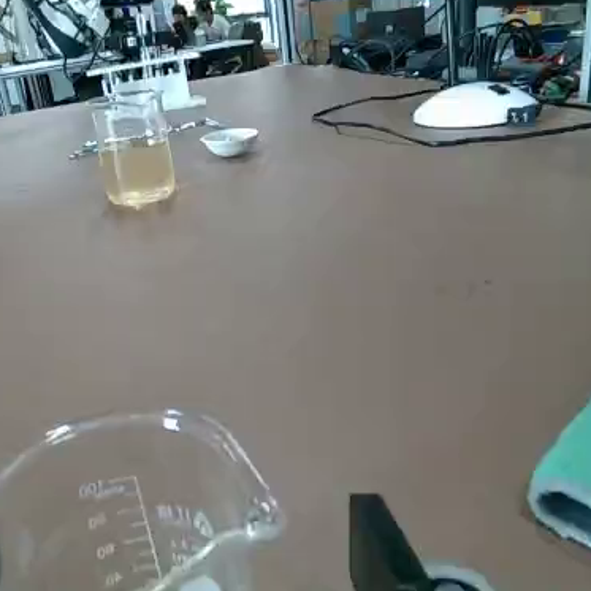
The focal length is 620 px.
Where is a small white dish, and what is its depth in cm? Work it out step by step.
Position in the image: (235, 141)
Edge pixels: (203, 143), (254, 143)
Size in pixels = 254 - 203 = 51 px
Real size ≈ 5.9 cm
Distance = focal length · real size / size in pixels = 620 · 5.9 / 51 = 71.7 cm
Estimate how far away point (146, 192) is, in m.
0.593
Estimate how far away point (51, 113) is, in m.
1.540
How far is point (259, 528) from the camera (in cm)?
11.3
